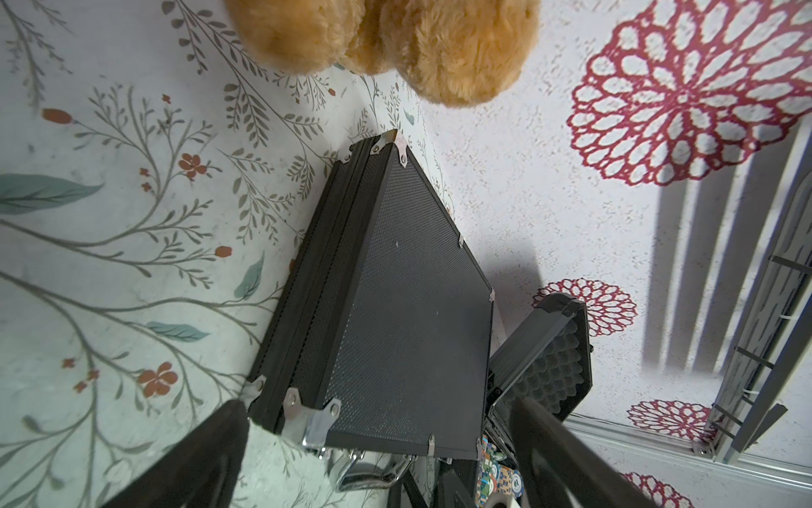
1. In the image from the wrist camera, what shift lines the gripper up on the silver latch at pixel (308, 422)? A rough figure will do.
36 millimetres left, 37 millimetres down
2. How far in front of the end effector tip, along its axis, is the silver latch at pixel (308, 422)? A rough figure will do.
21 millimetres
